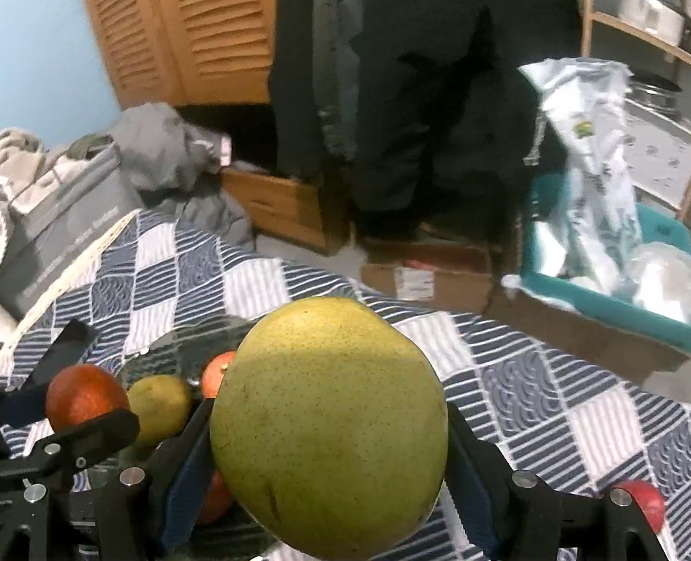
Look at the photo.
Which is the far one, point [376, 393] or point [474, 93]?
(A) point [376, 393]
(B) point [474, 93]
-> (B) point [474, 93]
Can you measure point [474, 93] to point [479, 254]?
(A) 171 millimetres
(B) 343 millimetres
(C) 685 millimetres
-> (B) 343 millimetres
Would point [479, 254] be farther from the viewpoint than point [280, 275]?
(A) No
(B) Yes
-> (B) Yes
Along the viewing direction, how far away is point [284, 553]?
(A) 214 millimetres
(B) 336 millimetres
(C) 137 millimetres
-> (A) 214 millimetres
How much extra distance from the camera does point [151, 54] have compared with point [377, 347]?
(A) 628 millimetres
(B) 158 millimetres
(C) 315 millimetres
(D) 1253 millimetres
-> (A) 628 millimetres
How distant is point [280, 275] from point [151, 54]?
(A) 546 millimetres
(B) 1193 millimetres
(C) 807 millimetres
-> (C) 807 millimetres
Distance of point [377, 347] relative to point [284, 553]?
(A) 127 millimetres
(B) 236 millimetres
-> (B) 236 millimetres
